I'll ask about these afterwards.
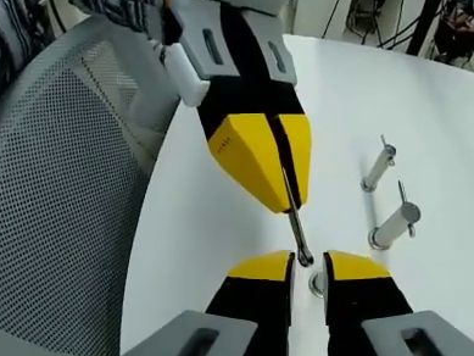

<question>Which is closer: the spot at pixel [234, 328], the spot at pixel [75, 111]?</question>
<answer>The spot at pixel [234, 328]</answer>
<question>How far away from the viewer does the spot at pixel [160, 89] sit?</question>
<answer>33.1cm</answer>
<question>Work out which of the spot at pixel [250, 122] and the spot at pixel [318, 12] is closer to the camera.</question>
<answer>The spot at pixel [250, 122]</answer>
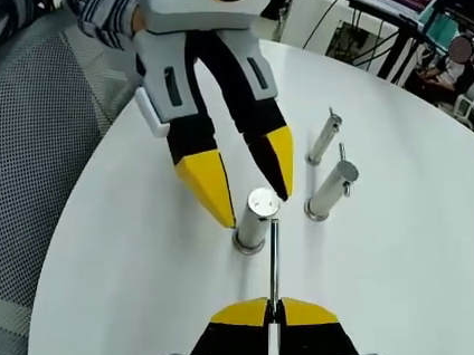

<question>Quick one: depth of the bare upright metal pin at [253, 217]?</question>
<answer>14.1cm</answer>
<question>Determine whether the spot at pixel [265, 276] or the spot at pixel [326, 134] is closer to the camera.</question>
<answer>The spot at pixel [265, 276]</answer>
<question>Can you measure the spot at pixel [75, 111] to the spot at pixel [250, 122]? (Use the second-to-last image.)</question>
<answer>22.1cm</answer>
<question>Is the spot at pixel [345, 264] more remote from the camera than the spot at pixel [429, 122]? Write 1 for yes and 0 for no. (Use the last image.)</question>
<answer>0</answer>
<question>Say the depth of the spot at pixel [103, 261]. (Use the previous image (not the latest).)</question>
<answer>23.6cm</answer>
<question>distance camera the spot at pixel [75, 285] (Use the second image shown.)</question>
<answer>14.5cm</answer>
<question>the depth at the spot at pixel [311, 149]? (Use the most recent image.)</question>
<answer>24.7cm</answer>
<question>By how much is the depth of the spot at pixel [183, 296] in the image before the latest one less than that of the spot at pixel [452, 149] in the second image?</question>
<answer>14.5cm</answer>
